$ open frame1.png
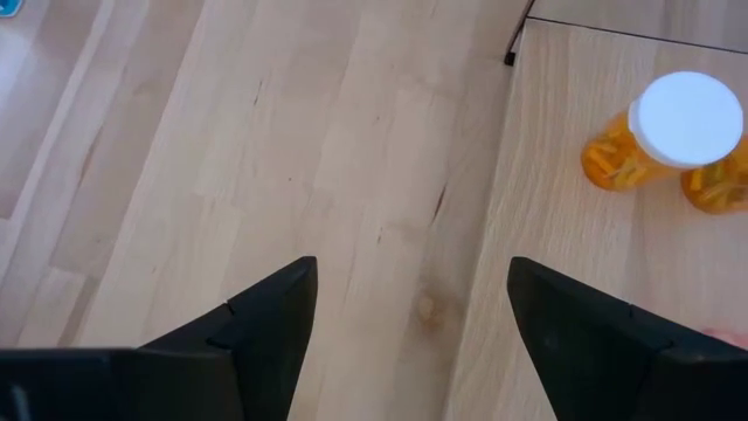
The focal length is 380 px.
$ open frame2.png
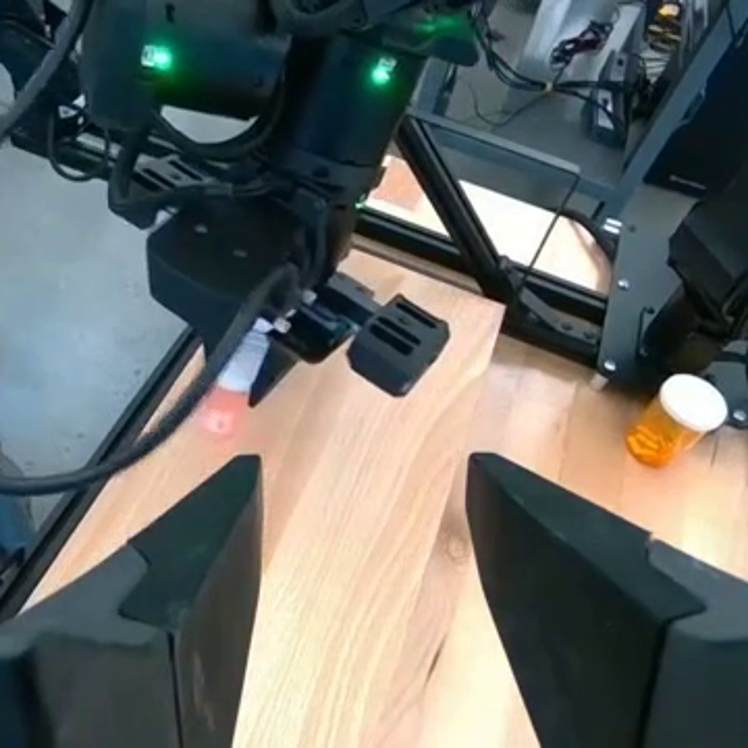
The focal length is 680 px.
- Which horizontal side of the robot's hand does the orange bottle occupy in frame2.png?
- Right.
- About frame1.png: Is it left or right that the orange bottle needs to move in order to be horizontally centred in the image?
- Left.
